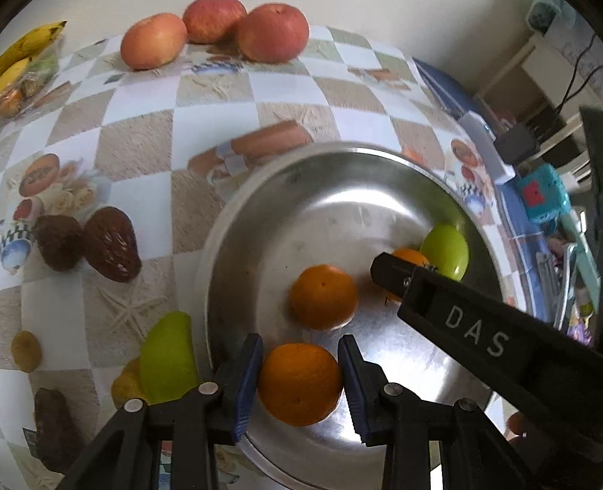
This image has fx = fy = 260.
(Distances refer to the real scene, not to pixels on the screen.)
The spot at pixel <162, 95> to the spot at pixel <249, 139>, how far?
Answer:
0.095 m
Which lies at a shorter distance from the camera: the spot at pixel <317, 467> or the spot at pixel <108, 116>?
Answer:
the spot at pixel <317, 467>
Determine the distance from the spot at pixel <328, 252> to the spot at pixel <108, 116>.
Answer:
0.212 m
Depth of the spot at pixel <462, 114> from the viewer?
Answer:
0.305 m
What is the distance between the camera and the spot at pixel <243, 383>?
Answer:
0.077 m
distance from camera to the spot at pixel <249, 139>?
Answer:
0.171 m
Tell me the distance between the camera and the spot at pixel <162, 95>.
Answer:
0.166 m
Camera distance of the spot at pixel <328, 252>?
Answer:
0.162 m
